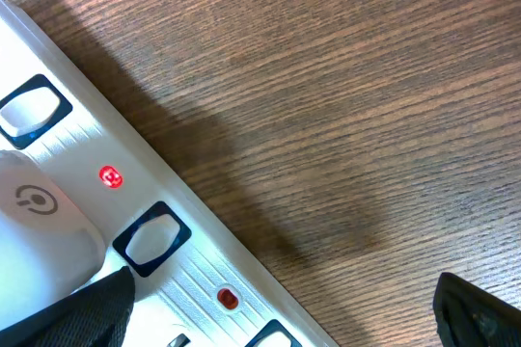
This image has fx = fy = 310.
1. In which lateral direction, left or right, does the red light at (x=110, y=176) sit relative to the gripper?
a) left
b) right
a
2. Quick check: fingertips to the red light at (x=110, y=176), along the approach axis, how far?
1.6 centimeters.
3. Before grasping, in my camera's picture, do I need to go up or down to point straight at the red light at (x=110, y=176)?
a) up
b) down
a
